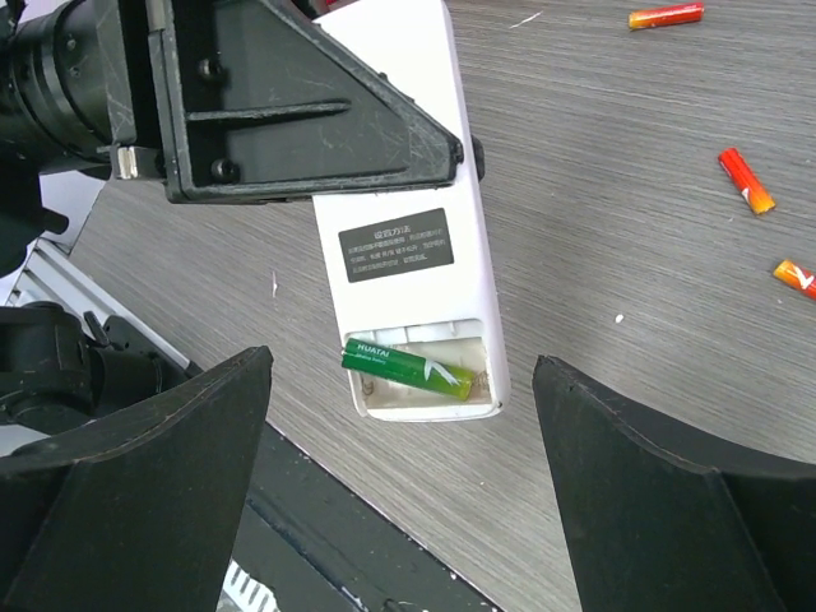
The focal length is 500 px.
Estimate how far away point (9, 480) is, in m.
0.053
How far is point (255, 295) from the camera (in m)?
0.439
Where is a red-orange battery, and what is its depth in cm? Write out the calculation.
Pixel: (732, 162)
Endpoints: (725, 150), (766, 210)
Span in pixels = √((766 − 725)² + (210 − 150)²) = 73 px
Actual span ≈ 4.2 cm
Distance = focal length × actual span ÷ span in pixels = 500 × 4.2 ÷ 73 = 28.8 cm
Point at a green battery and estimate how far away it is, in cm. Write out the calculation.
Pixel: (384, 362)
Endpoints: (345, 352), (471, 386)
Span in pixels = √((471 − 345)² + (386 − 352)²) = 131 px
Actual span ≈ 4.2 cm
Distance = focal length × actual span ÷ span in pixels = 500 × 4.2 ÷ 131 = 16.0 cm
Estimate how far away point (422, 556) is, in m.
0.325
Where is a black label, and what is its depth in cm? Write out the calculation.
Pixel: (412, 242)
Endpoints: (391, 220), (402, 273)
Span in pixels = √((402 − 391)² + (273 − 220)²) = 54 px
Actual span ≈ 1.7 cm
Distance = focal length × actual span ÷ span in pixels = 500 × 1.7 ÷ 54 = 15.7 cm
